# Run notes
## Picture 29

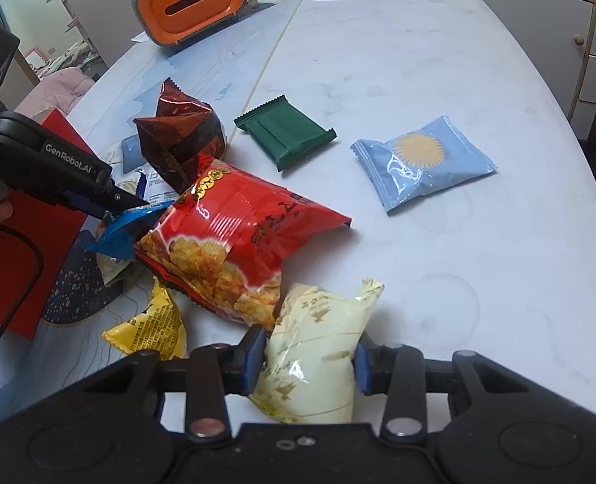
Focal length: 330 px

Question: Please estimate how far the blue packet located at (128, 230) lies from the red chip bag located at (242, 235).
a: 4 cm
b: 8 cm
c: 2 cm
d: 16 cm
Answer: b

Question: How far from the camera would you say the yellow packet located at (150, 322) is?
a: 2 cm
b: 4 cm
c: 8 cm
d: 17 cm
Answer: d

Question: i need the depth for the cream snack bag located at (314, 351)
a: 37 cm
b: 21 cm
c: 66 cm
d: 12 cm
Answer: d

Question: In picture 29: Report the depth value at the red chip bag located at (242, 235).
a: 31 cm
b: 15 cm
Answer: b

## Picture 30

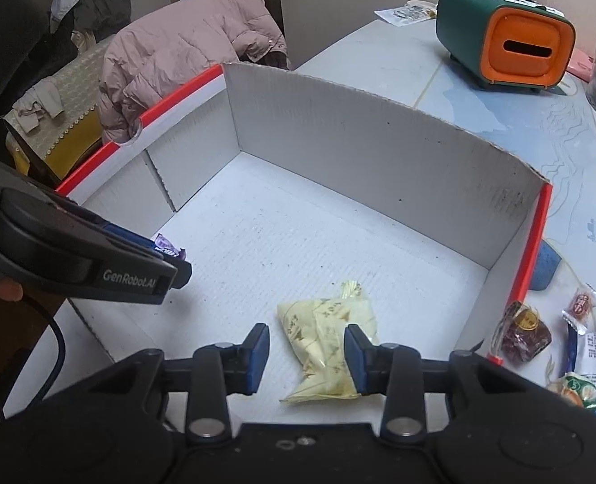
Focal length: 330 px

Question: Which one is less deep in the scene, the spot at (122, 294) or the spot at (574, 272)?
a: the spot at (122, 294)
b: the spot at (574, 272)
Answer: a

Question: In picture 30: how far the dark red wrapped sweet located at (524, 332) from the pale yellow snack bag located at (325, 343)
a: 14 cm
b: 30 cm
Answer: a

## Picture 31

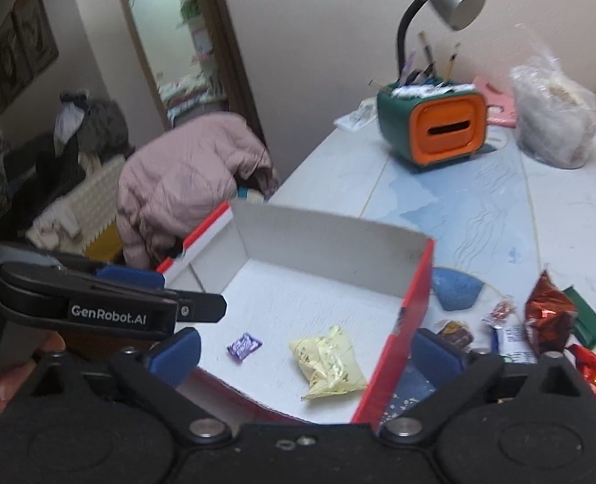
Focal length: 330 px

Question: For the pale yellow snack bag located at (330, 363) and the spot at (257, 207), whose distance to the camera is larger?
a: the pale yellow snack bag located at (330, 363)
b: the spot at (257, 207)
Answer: b

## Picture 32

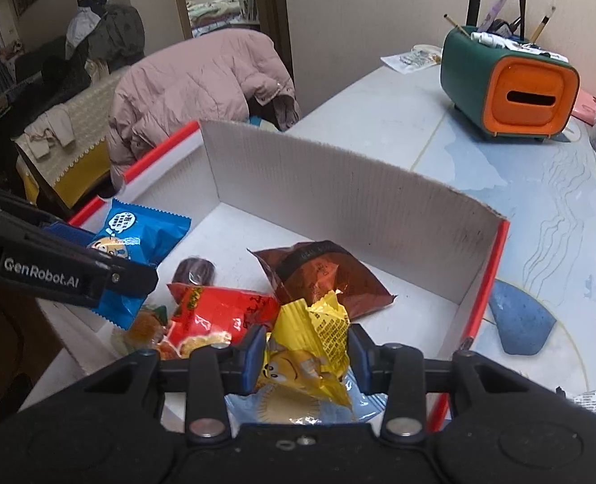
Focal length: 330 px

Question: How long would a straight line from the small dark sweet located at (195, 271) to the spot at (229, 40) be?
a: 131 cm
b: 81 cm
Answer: b

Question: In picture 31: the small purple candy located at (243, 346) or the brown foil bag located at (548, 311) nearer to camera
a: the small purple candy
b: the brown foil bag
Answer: b

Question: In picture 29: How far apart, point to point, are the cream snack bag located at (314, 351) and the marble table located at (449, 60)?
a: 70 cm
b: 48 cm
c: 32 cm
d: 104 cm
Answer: c

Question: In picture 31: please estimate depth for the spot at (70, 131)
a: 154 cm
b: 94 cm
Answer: a

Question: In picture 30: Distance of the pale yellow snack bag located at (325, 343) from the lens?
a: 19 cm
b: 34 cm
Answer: a

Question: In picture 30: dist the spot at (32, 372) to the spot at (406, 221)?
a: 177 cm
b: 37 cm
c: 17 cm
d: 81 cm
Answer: b

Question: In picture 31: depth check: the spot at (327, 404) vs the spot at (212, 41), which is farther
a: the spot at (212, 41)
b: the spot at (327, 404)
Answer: a

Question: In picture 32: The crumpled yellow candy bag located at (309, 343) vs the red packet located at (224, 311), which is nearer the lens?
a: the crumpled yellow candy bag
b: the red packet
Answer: a

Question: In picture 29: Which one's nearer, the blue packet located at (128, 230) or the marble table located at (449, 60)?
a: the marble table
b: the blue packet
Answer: b

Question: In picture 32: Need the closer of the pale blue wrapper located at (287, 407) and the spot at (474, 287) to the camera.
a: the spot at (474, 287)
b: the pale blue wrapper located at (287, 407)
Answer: b

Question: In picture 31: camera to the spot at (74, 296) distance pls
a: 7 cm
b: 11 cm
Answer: b

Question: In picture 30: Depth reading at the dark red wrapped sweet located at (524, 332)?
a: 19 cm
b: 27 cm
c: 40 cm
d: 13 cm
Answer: a

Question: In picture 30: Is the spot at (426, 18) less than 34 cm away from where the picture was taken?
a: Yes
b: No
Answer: b

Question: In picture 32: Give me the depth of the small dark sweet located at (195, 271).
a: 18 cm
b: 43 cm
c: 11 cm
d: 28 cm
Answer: d

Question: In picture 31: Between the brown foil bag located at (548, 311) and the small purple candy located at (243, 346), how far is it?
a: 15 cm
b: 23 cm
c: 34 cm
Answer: c

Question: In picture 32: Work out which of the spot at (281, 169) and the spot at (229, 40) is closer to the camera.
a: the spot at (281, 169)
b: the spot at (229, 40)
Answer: a

